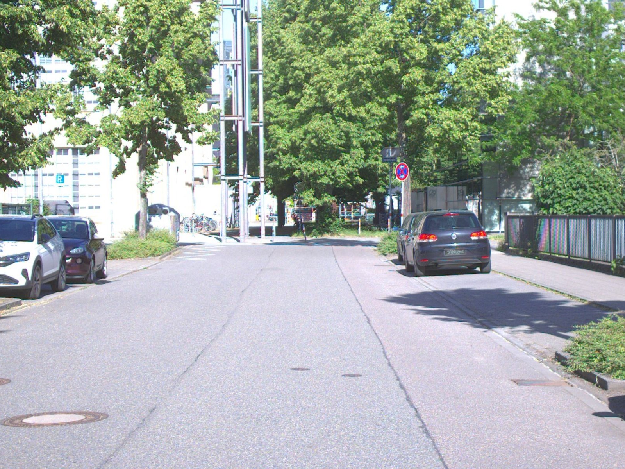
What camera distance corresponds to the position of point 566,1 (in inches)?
2462

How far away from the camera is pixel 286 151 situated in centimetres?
7114

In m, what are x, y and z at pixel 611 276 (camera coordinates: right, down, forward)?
(5.75, 0.81, 25.67)

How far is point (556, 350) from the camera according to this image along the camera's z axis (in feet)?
47.0

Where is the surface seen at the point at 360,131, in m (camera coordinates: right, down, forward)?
(2.36, -5.03, 65.80)

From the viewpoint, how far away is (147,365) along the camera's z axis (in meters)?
13.1

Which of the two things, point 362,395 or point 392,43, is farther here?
point 392,43

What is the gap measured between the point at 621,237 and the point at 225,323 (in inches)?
525

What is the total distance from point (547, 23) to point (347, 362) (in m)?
51.7

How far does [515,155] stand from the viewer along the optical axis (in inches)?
2631

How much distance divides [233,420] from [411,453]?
1.81 m

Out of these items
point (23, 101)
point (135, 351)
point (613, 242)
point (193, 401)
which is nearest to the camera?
point (193, 401)

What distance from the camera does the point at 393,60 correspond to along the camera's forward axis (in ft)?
149

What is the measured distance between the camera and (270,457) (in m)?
8.20

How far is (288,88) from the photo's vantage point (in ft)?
236

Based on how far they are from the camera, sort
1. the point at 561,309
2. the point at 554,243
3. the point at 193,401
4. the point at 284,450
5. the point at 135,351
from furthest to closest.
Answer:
the point at 554,243, the point at 561,309, the point at 135,351, the point at 193,401, the point at 284,450

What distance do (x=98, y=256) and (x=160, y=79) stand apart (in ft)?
51.1

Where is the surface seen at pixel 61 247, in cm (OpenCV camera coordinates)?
(-471, 24, 2524)

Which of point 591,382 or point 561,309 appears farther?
point 561,309

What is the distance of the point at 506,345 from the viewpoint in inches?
593

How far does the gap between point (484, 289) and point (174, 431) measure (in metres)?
15.7

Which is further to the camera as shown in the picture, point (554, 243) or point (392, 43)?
point (392, 43)

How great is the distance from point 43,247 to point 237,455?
16.3 metres
